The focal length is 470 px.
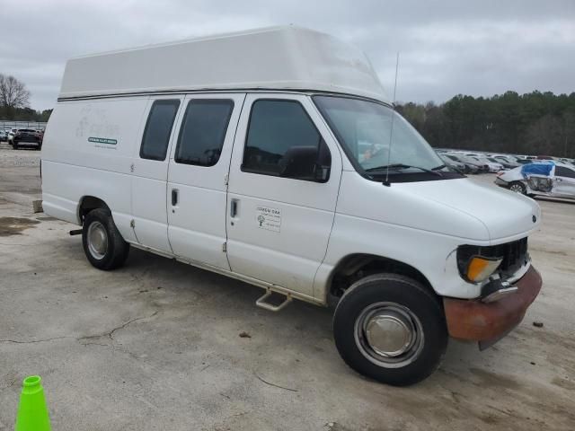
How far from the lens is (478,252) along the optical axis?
320 cm

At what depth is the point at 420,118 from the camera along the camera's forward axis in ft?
19.4

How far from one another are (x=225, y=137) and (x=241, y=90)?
0.47m

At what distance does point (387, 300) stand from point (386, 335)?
0.92ft

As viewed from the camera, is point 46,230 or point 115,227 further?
point 46,230

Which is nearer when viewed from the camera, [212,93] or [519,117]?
[212,93]

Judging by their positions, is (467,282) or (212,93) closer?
(467,282)

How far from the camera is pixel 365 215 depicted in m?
3.60

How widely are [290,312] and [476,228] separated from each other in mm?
2433

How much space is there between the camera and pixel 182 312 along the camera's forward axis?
16.0 ft

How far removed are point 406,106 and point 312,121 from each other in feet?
6.14

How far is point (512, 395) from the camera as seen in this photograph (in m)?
3.62

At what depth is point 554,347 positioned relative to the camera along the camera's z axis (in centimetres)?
450

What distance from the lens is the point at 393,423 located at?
10.4ft

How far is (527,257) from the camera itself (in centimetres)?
417

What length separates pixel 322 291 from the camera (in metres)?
3.94

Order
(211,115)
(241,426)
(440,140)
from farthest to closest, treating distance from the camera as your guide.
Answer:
(440,140) > (211,115) > (241,426)

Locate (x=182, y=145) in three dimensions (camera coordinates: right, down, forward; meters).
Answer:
(-1.08, -0.73, 4.88)

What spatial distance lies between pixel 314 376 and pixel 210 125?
2541 millimetres

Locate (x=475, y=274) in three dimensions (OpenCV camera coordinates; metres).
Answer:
(1.28, 0.40, 3.22)

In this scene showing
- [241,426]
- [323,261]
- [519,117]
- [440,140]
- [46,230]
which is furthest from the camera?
[519,117]

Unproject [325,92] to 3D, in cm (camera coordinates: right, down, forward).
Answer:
(33, -107, 409)

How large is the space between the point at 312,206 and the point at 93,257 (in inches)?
142
